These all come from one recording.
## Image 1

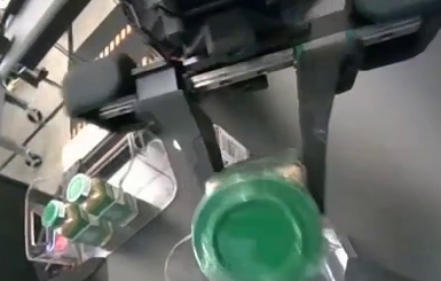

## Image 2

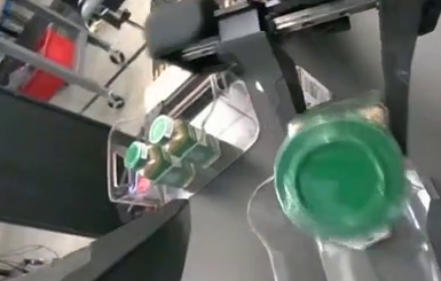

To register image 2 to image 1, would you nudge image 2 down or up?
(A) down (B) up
A
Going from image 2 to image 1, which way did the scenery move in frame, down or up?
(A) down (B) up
A
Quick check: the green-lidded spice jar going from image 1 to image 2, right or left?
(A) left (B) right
B
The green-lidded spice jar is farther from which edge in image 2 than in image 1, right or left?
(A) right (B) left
B
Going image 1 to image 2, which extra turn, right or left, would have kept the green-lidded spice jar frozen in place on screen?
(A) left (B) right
B
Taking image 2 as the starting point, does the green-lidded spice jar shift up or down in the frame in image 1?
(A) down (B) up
A
